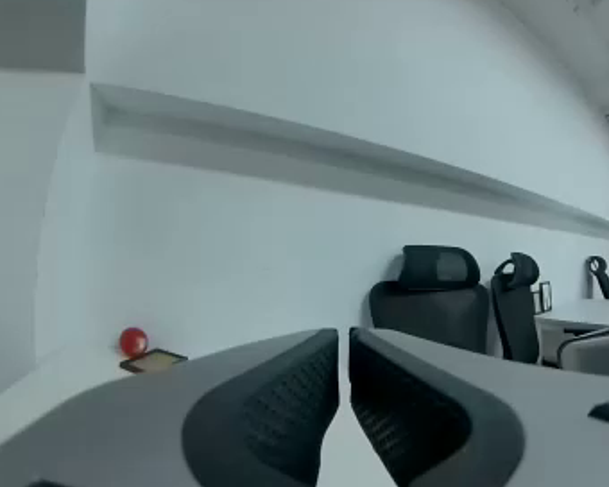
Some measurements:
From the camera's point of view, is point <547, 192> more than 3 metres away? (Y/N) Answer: N
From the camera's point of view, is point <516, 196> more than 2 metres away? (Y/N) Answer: N
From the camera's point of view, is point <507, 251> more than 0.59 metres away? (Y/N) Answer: Y
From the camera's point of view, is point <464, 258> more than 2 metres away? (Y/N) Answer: N
